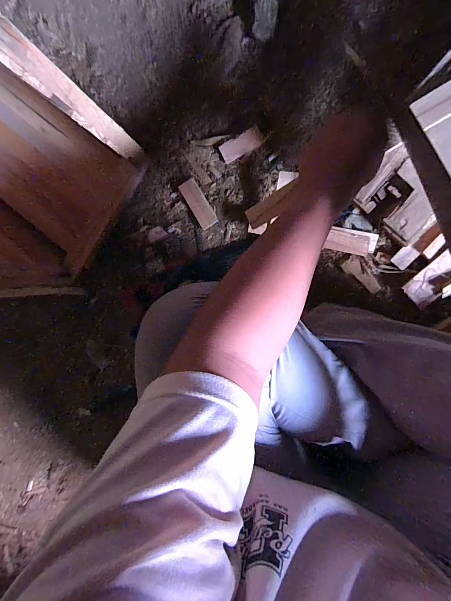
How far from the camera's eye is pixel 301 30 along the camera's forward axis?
0.506m

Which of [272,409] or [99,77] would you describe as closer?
[272,409]

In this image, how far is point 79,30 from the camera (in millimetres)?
558

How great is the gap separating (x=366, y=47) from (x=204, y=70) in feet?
0.917

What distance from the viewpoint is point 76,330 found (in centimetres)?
54.4

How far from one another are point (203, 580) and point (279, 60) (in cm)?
68.3

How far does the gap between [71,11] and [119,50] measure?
0.377 feet

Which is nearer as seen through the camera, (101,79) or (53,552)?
(53,552)

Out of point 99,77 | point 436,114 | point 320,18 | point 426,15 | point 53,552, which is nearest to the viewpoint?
point 53,552

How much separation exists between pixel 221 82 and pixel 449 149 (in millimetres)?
394

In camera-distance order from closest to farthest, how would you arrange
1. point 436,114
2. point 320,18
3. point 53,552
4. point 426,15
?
point 53,552, point 436,114, point 426,15, point 320,18

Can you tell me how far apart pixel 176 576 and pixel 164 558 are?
0.038 feet

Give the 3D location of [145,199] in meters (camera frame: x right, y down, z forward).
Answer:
(-0.158, -0.201, 0.580)

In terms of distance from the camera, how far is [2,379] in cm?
39.2

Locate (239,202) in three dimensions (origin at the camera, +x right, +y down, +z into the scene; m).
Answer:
(0.026, -0.185, 0.550)

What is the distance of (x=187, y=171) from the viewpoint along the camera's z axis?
0.565 m

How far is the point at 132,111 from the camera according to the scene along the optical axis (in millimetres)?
561

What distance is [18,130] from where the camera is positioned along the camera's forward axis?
57.4 cm

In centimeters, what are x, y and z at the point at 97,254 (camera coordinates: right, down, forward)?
(-25.7, -9.2, 58.7)

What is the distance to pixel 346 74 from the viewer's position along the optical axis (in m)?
0.505

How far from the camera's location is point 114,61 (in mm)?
562

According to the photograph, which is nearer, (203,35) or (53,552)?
(53,552)

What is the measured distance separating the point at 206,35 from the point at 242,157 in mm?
226
